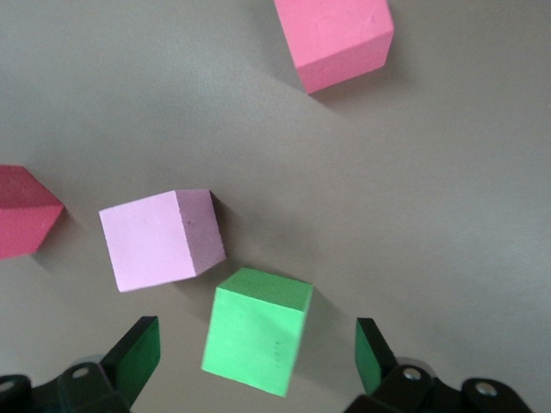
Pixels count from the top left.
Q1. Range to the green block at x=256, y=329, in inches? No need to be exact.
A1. About 9 inches from the camera.

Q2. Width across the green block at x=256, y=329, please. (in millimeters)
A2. Somewhere near 61 millimeters.

